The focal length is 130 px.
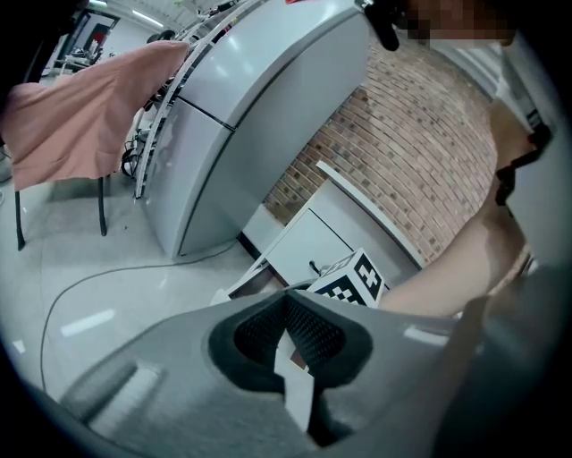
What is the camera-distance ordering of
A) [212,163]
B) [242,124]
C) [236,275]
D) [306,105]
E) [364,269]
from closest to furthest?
[364,269] < [242,124] < [212,163] < [306,105] < [236,275]

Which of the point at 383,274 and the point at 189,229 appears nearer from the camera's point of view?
the point at 383,274

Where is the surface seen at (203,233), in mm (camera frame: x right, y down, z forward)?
(-438, 37, 649)

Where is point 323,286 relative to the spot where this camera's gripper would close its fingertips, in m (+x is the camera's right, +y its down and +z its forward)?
(0.039, 0.021, 0.047)

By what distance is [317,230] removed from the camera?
1.028 feet

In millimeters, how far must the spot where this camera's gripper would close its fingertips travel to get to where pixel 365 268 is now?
110

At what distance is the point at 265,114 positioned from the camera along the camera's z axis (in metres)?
0.387

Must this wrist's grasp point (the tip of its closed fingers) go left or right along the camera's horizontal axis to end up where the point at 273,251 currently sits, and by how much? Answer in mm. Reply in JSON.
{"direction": "left", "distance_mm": 45}

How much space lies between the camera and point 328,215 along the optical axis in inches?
11.72

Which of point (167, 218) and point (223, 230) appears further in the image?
point (223, 230)

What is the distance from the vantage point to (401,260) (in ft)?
0.783

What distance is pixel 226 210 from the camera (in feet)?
2.211

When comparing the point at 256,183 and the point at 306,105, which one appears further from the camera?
the point at 256,183

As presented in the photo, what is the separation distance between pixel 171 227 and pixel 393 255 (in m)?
0.775

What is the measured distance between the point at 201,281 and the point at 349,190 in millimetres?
784

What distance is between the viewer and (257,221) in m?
1.003

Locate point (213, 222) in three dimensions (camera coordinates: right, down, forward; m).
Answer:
(-0.379, -0.024, 0.651)

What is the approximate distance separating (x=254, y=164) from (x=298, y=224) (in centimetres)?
40.1

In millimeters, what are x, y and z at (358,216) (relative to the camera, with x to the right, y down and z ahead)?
(156, -23, 270)

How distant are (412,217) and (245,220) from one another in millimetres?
1094

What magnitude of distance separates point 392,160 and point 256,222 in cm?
100.5

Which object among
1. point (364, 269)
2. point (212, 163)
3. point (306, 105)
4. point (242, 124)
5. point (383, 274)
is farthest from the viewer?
point (306, 105)

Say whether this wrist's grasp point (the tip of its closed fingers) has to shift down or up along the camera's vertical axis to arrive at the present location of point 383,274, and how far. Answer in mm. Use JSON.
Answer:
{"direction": "down", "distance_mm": 54}

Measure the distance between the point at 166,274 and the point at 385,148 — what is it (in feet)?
4.532

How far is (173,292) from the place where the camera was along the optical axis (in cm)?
48.4

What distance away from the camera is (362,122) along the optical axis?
655 millimetres

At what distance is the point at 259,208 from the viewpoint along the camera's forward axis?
3.246ft
